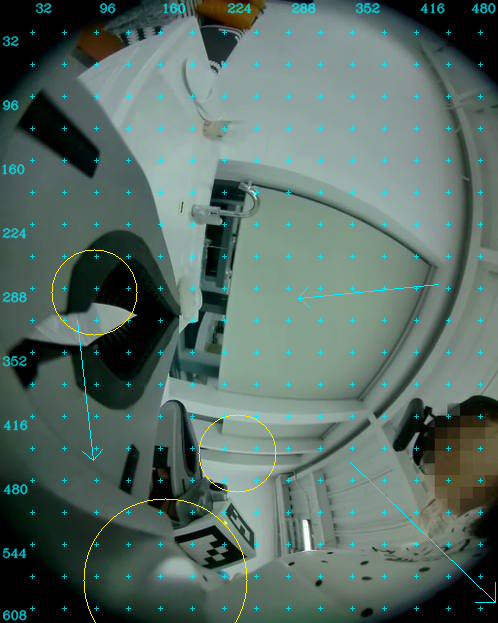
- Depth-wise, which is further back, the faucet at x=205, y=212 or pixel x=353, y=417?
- pixel x=353, y=417
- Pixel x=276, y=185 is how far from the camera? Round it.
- around 62 centimeters
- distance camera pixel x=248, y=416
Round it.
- around 116 centimeters
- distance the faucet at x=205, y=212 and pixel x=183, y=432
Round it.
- around 61 centimeters
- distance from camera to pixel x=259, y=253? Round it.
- around 78 centimeters
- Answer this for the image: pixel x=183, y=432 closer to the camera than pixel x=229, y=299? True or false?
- true
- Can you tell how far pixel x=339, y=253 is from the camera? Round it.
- around 76 centimeters
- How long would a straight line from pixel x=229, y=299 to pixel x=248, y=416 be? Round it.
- around 107 centimeters
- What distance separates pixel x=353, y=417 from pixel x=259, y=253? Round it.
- around 196 centimeters
